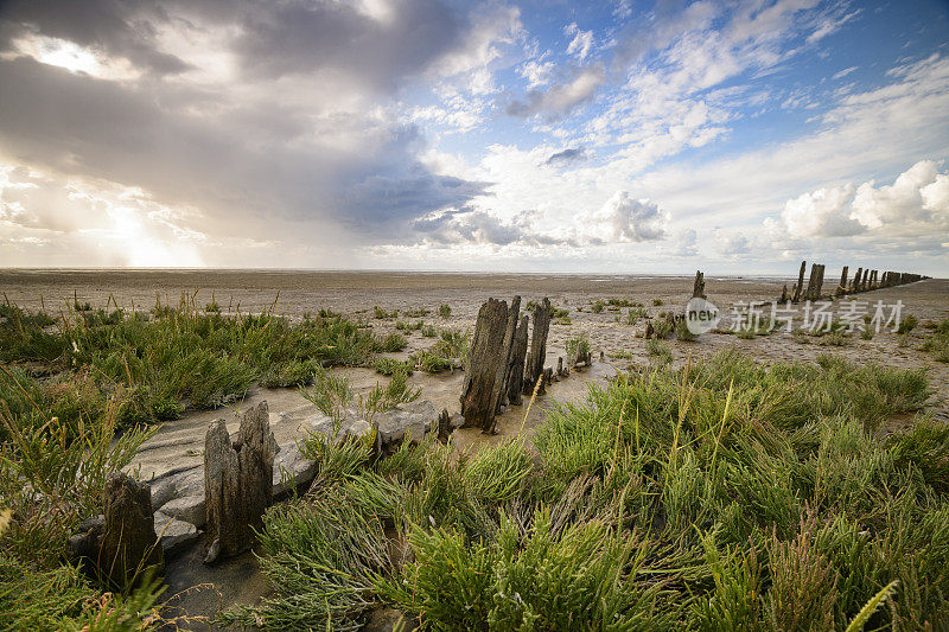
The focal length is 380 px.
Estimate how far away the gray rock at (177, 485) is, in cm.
256.8
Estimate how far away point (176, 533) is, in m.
2.275
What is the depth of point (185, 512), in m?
2.377
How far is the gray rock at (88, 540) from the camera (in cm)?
194.1
